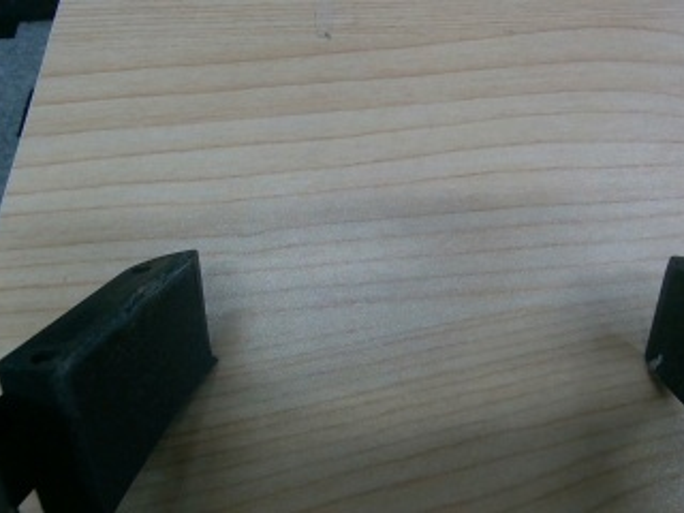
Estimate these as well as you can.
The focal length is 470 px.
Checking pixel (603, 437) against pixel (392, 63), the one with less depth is pixel (603, 437).
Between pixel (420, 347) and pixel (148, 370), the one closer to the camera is pixel (148, 370).
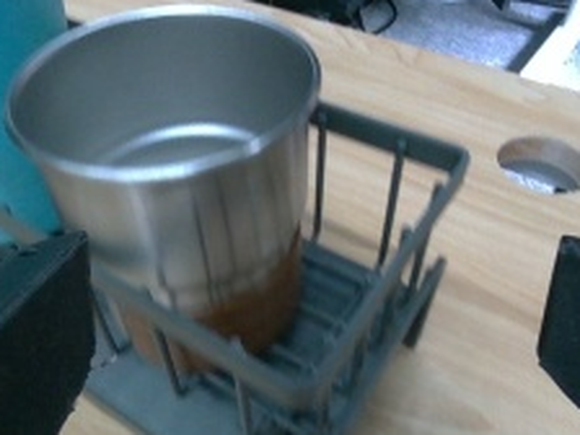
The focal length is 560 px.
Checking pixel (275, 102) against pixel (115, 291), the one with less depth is pixel (115, 291).
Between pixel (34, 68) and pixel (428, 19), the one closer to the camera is pixel (34, 68).
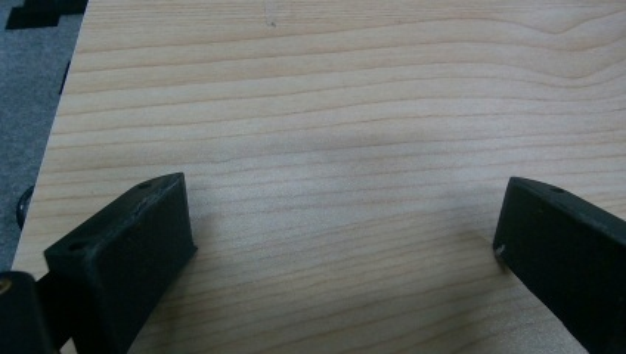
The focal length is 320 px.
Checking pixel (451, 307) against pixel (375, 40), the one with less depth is pixel (451, 307).
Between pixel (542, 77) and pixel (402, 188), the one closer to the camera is pixel (402, 188).
